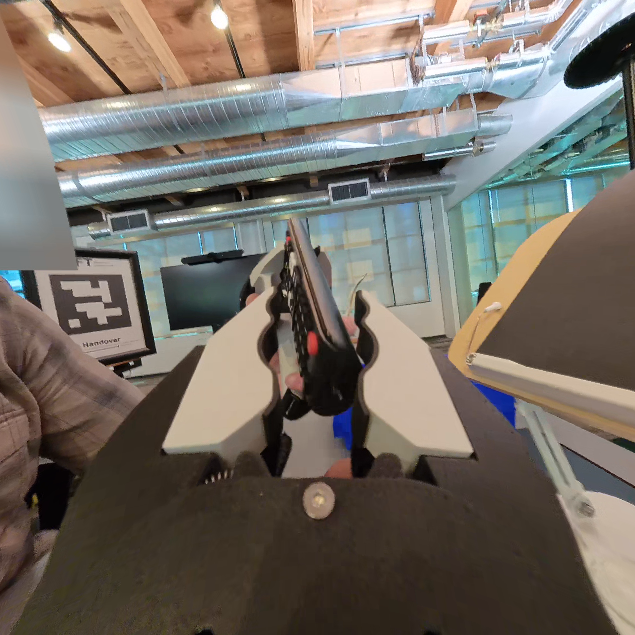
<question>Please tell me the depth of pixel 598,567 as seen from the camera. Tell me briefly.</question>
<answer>22 cm or so.</answer>
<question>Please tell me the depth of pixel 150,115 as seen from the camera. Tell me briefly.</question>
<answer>241 cm or so.</answer>
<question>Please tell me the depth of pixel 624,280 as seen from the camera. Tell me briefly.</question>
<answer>21 cm or so.</answer>
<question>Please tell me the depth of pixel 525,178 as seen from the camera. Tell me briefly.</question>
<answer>456 cm or so.</answer>
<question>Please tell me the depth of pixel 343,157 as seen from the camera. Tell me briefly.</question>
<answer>326 cm or so.</answer>
